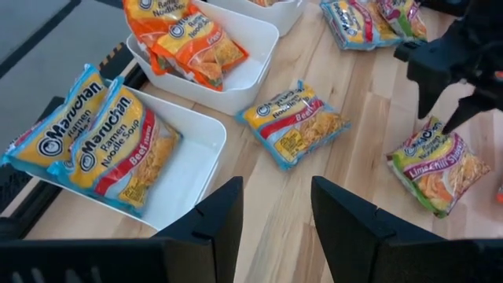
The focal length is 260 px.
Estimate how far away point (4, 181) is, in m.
0.635
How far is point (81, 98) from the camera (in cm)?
28.9
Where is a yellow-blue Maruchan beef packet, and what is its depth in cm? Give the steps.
Location: (41, 148)
Endpoints: (22, 170), (104, 83)
Apparent size = √((104 - 22)² + (170 - 83)²) = 120 px
Real size ≈ 12.4 cm
Depth = focal length × real size / apparent size = 260 × 12.4 / 120 = 26.9 cm
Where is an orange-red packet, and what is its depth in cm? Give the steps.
Location: (198, 47)
Endpoints: (171, 26), (226, 71)
Apparent size = √((226 - 171)² + (71 - 26)²) = 71 px
Real size ≈ 10.8 cm
Depth = focal length × real size / apparent size = 260 × 10.8 / 71 = 39.5 cm
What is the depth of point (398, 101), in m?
0.446
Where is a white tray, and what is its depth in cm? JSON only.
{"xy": [254, 32], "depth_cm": 41.4}
